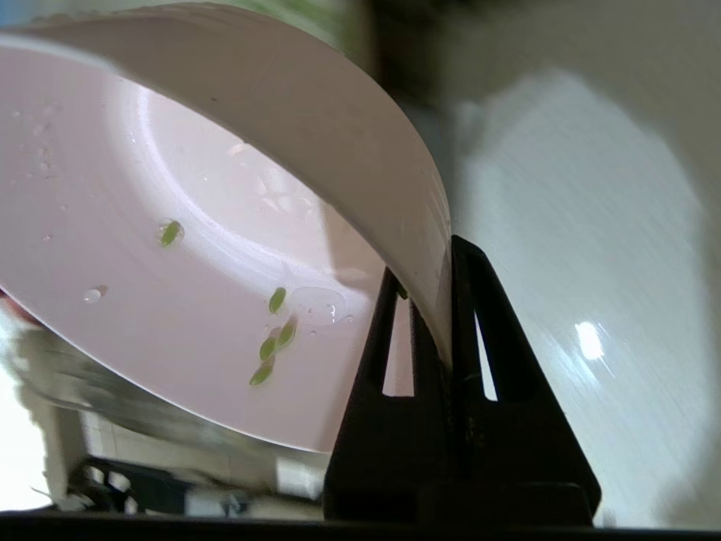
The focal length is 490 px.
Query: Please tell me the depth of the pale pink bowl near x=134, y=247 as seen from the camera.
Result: 17.9 cm
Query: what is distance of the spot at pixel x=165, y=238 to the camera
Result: 18.3 cm
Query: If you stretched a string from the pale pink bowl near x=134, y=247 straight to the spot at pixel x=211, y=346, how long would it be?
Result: 4.5 cm
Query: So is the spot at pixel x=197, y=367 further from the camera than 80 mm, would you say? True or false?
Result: True
